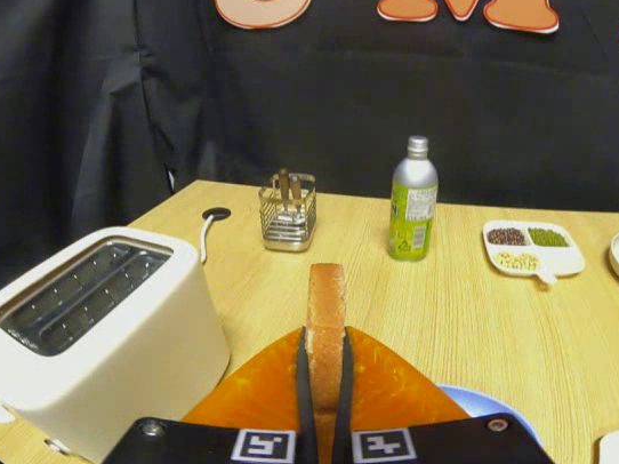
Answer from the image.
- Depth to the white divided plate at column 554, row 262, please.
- 475 mm
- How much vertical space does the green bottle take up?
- 189 mm
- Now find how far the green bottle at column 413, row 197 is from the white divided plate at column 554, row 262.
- 253 mm
